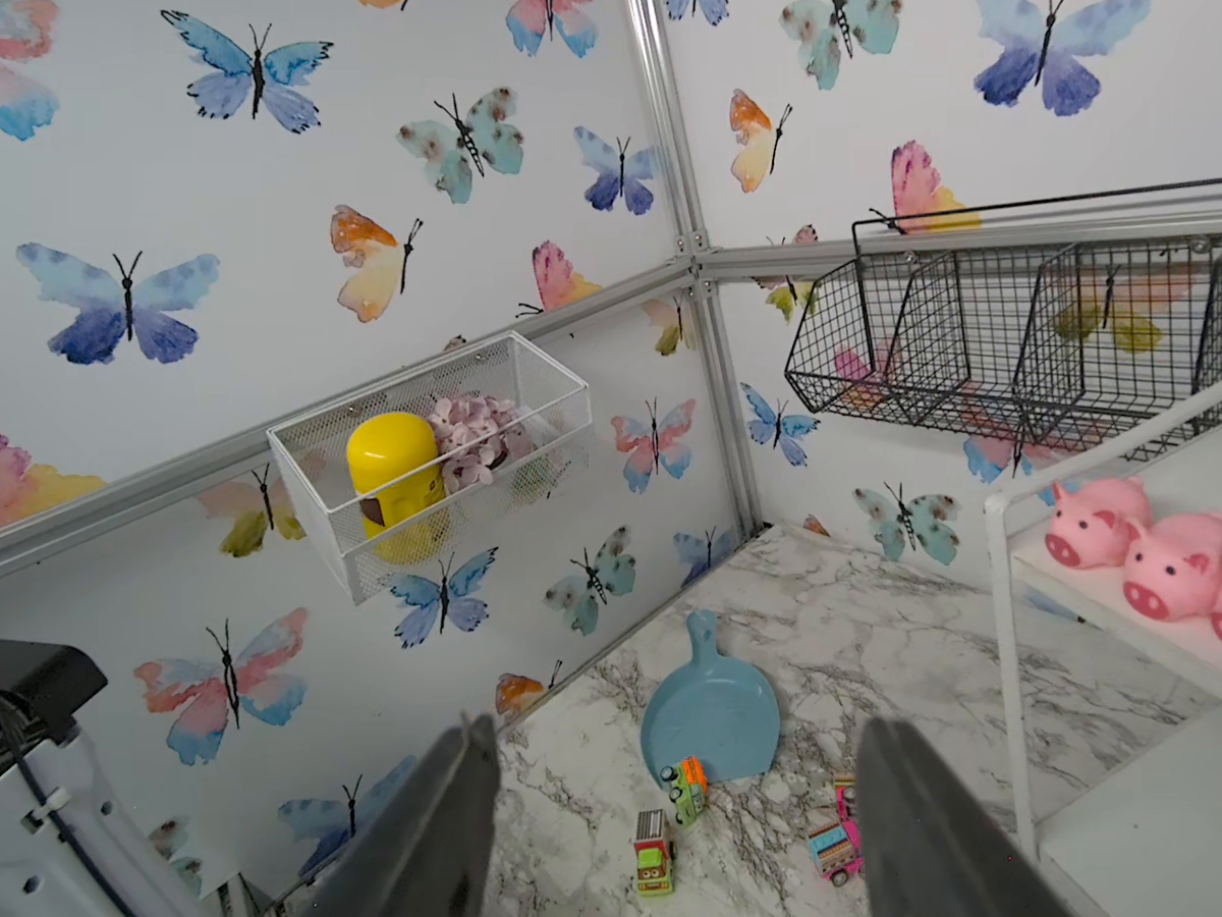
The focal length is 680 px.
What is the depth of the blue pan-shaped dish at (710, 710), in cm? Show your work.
Real size ~ 18.8 cm
Edge pixels: (711, 612), (711, 781)
Size in the image = 781 - 612 = 169 px
Depth = focal length * real size / size in the image = 680 * 18.8 / 169 = 75.6 cm
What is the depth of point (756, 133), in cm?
83.2
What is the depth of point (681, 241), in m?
0.96
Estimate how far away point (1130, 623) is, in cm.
26.8
